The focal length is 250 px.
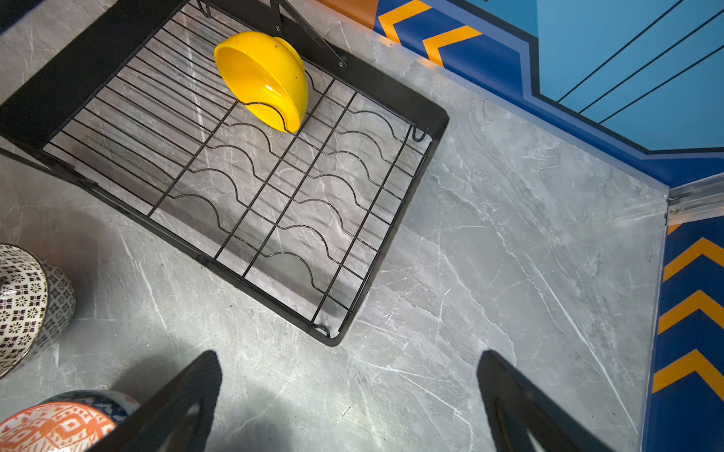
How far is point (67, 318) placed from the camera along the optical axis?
265 mm

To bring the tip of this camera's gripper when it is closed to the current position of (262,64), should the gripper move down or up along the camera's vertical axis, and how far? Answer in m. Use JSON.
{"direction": "up", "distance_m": 0.191}

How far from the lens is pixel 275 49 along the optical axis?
0.844ft

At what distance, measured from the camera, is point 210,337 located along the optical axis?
0.944 ft

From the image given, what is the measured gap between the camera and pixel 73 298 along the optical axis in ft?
0.893

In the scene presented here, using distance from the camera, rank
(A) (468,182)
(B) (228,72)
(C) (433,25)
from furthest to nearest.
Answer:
1. (C) (433,25)
2. (A) (468,182)
3. (B) (228,72)

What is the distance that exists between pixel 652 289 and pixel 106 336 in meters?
0.699

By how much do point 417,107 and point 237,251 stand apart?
0.923 ft

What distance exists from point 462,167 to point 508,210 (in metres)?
0.087

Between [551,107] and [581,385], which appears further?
[551,107]

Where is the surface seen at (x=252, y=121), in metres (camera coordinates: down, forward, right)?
(-0.124, 0.348, -0.138)

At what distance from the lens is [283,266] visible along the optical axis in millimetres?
308

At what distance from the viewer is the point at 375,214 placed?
0.328m

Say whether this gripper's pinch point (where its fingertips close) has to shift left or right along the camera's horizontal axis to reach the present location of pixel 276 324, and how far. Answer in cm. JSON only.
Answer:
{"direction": "left", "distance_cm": 8.8}

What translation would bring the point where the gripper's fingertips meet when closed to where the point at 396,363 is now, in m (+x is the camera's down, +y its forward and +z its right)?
(0.111, 0.207, 0.053)

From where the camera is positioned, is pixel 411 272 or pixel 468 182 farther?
pixel 468 182

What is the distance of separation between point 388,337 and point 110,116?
444 mm

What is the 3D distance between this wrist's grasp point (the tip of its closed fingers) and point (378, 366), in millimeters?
235

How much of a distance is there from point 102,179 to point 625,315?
703 millimetres

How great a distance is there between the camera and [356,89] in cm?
35.3

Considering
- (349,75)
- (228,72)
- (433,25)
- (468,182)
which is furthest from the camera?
(433,25)

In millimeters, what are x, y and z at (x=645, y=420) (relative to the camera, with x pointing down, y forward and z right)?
(237, 318, 366)

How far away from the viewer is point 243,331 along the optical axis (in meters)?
0.293

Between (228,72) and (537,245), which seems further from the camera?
(537,245)

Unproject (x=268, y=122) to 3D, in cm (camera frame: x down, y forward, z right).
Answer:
(-12.0, 34.2, -11.3)

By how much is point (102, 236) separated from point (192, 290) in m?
0.125

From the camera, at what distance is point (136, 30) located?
1.072ft
